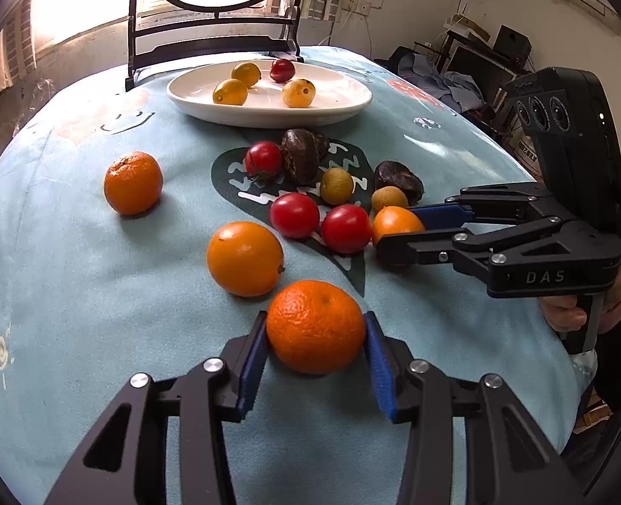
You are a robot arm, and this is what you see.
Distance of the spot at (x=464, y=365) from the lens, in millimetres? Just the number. 126
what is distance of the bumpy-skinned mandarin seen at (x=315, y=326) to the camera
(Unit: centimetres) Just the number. 9
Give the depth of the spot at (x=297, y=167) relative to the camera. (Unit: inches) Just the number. 7
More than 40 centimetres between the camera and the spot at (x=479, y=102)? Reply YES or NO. YES.
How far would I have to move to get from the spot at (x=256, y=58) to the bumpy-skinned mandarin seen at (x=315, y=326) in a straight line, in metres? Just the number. 0.61
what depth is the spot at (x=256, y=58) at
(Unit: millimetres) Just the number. 460
